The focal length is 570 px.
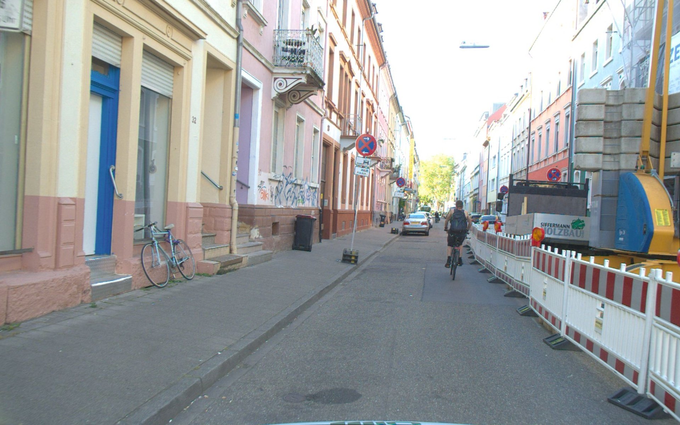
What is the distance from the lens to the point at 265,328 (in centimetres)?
681

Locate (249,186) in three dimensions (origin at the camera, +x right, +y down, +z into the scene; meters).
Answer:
(-2.32, -0.52, 13.77)

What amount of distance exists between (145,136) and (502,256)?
25.9ft

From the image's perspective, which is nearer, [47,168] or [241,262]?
[47,168]

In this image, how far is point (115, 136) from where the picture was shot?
8010 millimetres

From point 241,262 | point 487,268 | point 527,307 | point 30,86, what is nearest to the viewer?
point 30,86

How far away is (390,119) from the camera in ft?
182

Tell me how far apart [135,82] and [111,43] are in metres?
0.58

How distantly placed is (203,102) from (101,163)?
2860 mm

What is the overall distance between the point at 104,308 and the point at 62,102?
2282 mm

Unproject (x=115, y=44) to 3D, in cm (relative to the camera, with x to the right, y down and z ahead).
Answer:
(-318, -217, 791)

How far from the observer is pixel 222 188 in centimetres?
1183

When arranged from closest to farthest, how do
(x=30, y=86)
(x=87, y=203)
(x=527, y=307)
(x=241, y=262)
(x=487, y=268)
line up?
(x=30, y=86), (x=87, y=203), (x=527, y=307), (x=241, y=262), (x=487, y=268)

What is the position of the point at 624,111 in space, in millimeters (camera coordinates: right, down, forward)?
(5143, -1709, 10534)

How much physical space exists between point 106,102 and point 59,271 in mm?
2595

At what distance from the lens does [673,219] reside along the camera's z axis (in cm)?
891

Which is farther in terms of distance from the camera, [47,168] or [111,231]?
[111,231]

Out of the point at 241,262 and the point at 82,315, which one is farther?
the point at 241,262

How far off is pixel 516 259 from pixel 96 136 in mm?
7836

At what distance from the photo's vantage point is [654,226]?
8.91 metres

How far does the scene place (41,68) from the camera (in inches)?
241

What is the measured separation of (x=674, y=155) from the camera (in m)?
8.80

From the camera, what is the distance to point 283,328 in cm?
711
